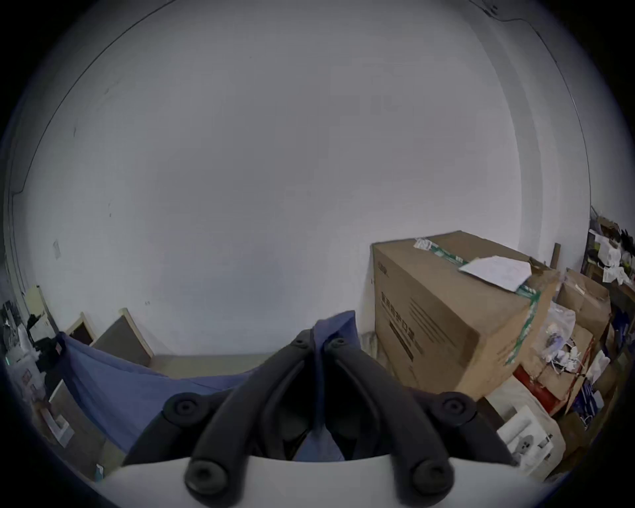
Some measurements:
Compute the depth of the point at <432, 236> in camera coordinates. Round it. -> I'd estimate 31 inches.
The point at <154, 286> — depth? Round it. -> It's about 29 inches away.
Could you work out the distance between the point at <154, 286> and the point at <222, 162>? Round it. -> Roughly 29 inches.
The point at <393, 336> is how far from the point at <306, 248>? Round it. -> I get 20 inches.
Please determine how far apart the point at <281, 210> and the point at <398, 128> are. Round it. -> Roughly 24 inches.
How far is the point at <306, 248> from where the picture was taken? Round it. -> 30 inches.
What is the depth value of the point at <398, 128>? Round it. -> Close to 25 inches.
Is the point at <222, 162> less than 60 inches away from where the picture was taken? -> Yes
